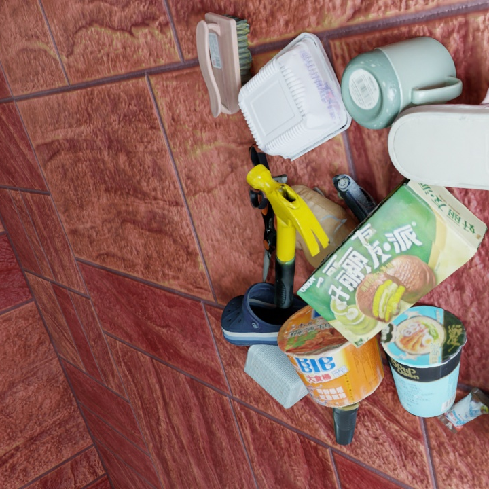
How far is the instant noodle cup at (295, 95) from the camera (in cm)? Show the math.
Endpoints: (272, 58), (314, 148)
True span ≈ 13.7 cm
Span in the image = sqrt((314 - 272)^2 + (148 - 58)^2) = 99 px
Focal length ≈ 620 px
Distance from the camera = focal length * true span / span in the image = 620 * 13.7 / 99 = 85.8 cm
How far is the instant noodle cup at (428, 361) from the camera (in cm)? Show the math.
Endpoints: (423, 305), (423, 417)
True span ≈ 15.0 cm
Span in the image = 417 - 305 = 112 px
Distance from the camera = focal length * true span / span in the image = 620 * 15.0 / 112 = 83.0 cm
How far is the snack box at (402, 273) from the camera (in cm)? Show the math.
Endpoints: (456, 199), (332, 327)
True span ≈ 22.2 cm
Span in the image = sqrt((456 - 332)^2 + (327 - 199)^2) = 178 px
Distance from the camera = focal length * true span / span in the image = 620 * 22.2 / 178 = 77.3 cm
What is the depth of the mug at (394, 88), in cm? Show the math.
Endpoints: (343, 103), (452, 58)
True span ≈ 12.6 cm
Span in the image = sqrt((452 - 343)^2 + (103 - 58)^2) = 118 px
Distance from the camera = focal length * true span / span in the image = 620 * 12.6 / 118 = 66.2 cm
